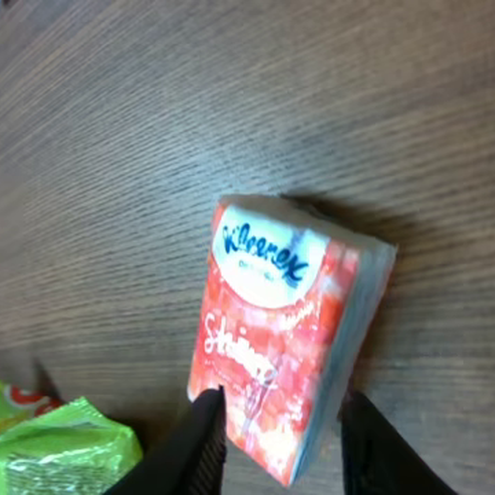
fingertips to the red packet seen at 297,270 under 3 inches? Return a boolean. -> true
